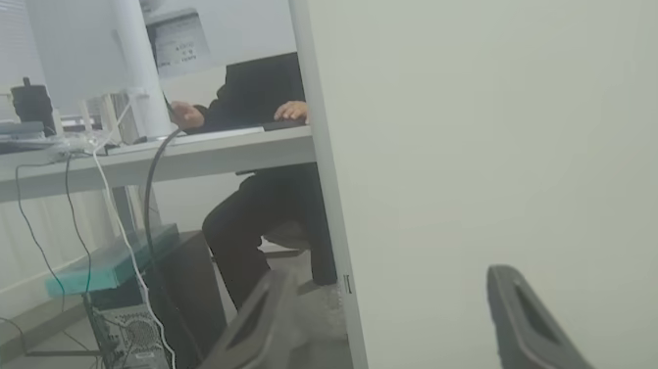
depth to pixel (8, 216): 2417 mm
more distant of pixel (116, 25) / pixel (371, 264): pixel (116, 25)
more distant: pixel (150, 88) or pixel (620, 119): pixel (150, 88)
less depth (pixel (190, 21) vs pixel (637, 365)): pixel (637, 365)
real distance pixel (150, 88) to pixel (8, 216): 1841 mm
line length pixel (637, 365) to pixel (620, 119): 398 mm
Euclidean pixel (371, 264)–pixel (190, 21): 646 mm
